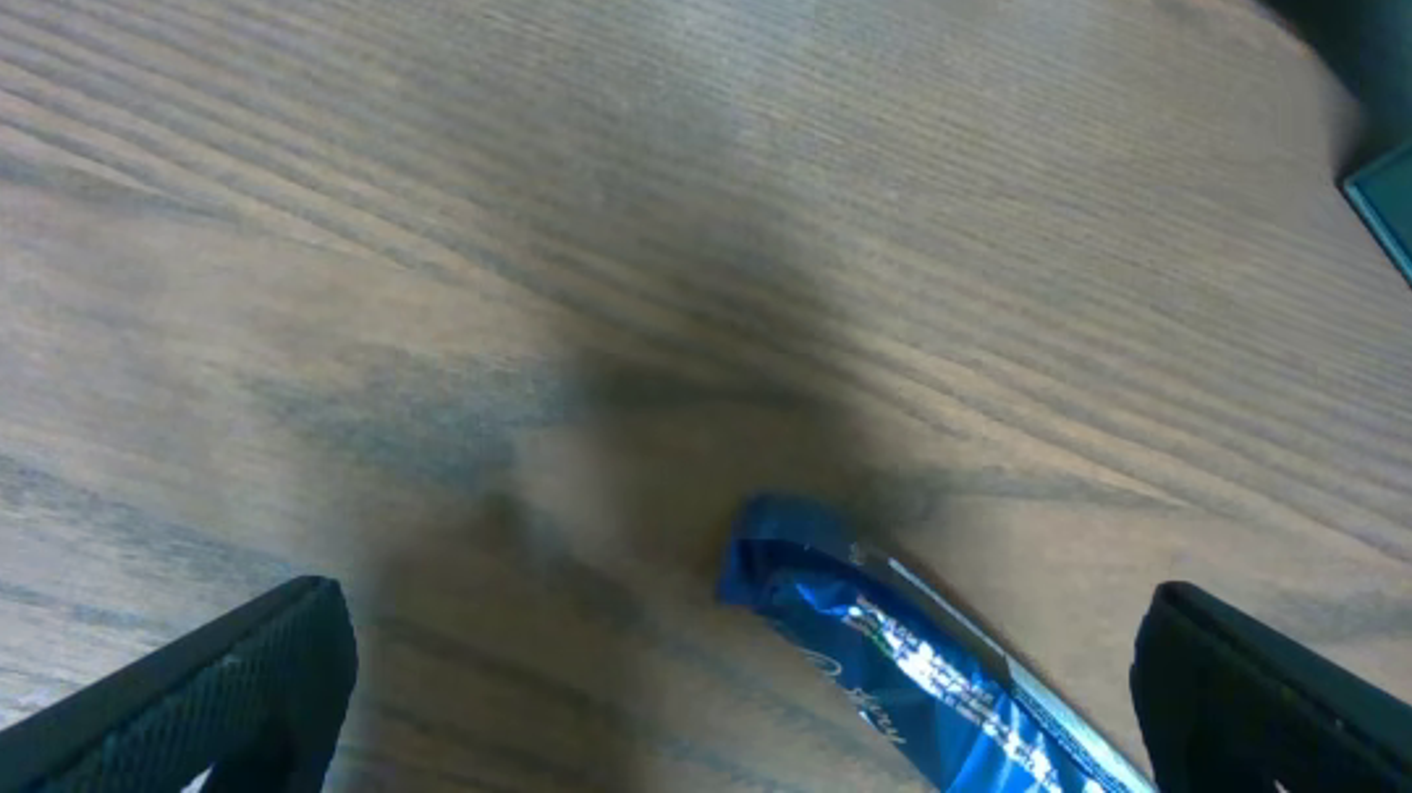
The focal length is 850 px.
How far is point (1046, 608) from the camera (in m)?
0.210
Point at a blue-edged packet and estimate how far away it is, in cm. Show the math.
Pixel: (936, 687)
Endpoints: (879, 730), (971, 623)
Size in the image = √((971 − 879)² + (730 − 623)²) = 141 px
Actual size ≈ 3.2 cm
Distance from the camera = focal length × actual size / size in the image = 850 × 3.2 / 141 = 19.3 cm
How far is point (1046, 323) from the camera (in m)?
0.241
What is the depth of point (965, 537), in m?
0.212
